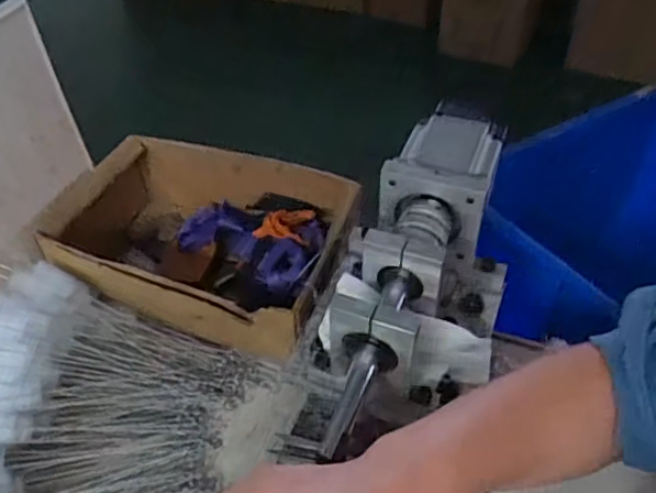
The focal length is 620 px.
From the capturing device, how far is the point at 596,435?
37.6 cm

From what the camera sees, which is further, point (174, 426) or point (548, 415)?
point (174, 426)

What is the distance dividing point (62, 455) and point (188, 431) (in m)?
0.103

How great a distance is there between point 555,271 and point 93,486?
0.531 meters

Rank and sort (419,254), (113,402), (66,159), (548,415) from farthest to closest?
(66,159)
(113,402)
(419,254)
(548,415)

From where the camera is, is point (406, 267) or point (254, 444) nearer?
point (406, 267)

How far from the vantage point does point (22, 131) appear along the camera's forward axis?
578 mm

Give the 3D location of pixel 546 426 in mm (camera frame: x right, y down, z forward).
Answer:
(127, 105, 369)

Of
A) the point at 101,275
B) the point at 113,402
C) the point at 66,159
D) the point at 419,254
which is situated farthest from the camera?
the point at 66,159

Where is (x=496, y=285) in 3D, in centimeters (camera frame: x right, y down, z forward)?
(14.9, 3.5, 55.8)

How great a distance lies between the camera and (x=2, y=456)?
459 mm

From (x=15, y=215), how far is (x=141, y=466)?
0.902 ft

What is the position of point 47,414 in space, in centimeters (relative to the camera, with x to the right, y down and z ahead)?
(-22.5, 13.5, 49.0)

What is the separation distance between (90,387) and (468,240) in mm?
342

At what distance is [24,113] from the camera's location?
22.66 inches

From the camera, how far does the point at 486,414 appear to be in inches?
14.19

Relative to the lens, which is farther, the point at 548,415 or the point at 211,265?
the point at 211,265

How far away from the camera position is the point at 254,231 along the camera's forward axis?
2.166 feet

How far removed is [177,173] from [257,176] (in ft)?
0.349

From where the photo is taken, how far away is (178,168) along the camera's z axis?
2.366 ft

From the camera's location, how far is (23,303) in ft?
1.754

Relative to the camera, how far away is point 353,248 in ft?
1.949

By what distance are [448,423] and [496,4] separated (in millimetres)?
354
